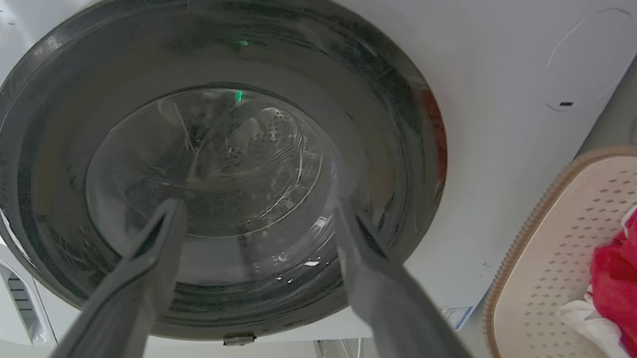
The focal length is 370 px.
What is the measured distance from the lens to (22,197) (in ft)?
1.084

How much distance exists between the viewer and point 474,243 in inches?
23.51

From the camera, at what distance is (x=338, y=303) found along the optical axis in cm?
54.0

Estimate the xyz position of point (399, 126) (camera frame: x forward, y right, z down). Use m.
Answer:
(0.397, 0.080, -0.054)

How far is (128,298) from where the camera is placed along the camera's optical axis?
73mm

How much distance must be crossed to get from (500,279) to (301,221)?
259mm

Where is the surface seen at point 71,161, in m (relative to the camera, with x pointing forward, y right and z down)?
(0.333, -0.245, -0.018)

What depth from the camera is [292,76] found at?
0.340 m

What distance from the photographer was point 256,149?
45.8 centimetres

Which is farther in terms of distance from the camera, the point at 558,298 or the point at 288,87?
the point at 558,298

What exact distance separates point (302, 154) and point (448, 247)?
0.929ft

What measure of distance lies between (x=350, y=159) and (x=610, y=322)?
1.197ft

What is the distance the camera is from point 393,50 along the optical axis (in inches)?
13.87

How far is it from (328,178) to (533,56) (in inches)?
10.34

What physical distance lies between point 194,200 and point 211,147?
0.272 ft

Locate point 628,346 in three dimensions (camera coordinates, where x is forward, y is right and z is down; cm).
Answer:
(46.0, 35.2, 19.1)

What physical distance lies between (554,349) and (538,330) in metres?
0.029

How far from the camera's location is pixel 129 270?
0.079m

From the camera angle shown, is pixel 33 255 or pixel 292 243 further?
pixel 292 243

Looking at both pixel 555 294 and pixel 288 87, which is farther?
pixel 555 294

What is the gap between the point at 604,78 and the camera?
1.632 feet
